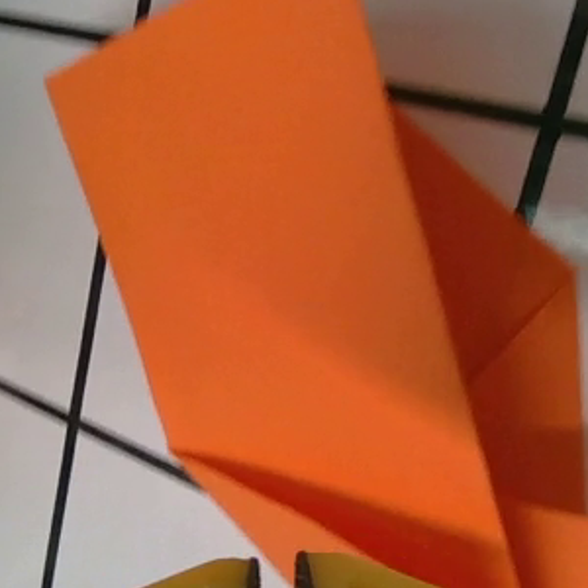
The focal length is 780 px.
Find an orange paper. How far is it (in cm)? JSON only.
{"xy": [355, 326], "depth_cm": 14.0}
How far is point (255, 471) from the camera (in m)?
0.172
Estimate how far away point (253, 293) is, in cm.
15.4
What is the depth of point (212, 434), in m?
0.178
